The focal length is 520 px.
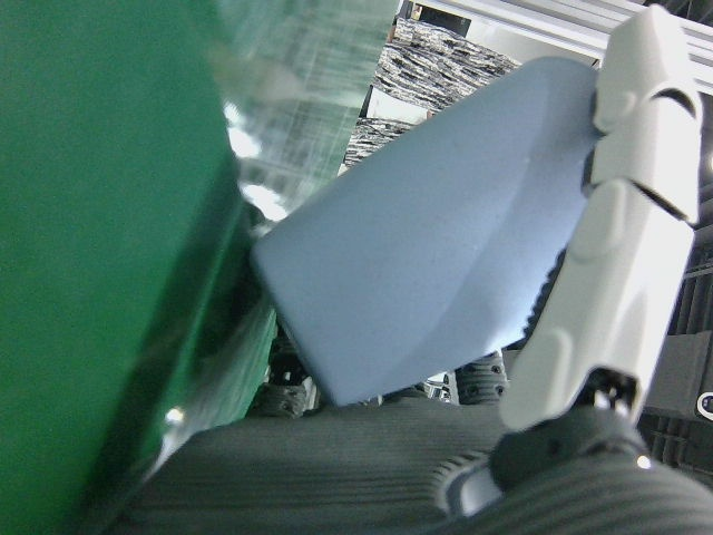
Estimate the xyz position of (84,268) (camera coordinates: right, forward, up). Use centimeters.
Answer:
(-5.1, 9.6, 0.1)

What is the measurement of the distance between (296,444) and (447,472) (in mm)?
31

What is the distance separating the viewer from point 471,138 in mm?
167

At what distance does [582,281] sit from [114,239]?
91mm

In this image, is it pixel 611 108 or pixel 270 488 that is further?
pixel 611 108

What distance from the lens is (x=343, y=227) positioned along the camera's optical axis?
0.17 metres

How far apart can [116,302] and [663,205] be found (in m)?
0.11

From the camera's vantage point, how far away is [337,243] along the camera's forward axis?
170 mm

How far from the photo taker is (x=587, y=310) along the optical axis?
93mm

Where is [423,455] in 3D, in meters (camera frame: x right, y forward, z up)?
(0.013, 0.101, -0.036)

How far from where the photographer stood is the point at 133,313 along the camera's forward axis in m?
0.12

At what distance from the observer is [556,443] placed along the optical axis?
8.7 cm

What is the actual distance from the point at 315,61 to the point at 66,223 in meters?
0.14

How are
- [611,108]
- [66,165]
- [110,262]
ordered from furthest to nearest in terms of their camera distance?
[611,108] → [110,262] → [66,165]

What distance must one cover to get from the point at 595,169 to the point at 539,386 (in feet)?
0.23

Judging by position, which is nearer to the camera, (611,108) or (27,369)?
(27,369)

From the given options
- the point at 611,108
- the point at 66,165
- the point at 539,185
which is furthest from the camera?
the point at 539,185

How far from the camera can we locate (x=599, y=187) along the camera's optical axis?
106 mm

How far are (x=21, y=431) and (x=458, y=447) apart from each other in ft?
0.27

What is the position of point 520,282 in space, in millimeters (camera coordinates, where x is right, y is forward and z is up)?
(56, 177, -4)

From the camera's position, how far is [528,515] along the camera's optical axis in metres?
0.08

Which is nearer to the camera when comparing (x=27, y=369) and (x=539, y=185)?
(x=27, y=369)

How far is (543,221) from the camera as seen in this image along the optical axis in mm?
170
